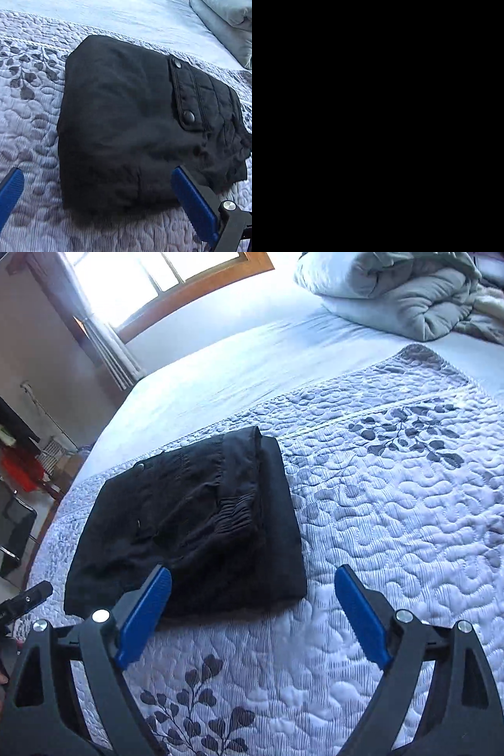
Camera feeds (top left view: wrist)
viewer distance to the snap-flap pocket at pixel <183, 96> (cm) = 25.0
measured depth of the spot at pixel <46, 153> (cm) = 21.5
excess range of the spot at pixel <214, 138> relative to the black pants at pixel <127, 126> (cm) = 6.1
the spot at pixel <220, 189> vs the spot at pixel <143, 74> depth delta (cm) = 6.1
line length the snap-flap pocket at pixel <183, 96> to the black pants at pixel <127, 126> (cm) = 11.0
